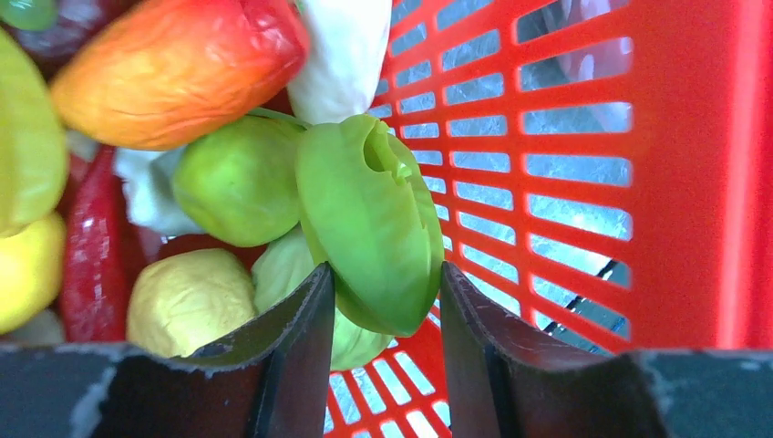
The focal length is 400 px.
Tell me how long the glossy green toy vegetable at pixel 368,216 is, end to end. 8.2 cm
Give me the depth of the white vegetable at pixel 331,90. 19.7 cm
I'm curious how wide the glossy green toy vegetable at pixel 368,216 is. 4.9 cm
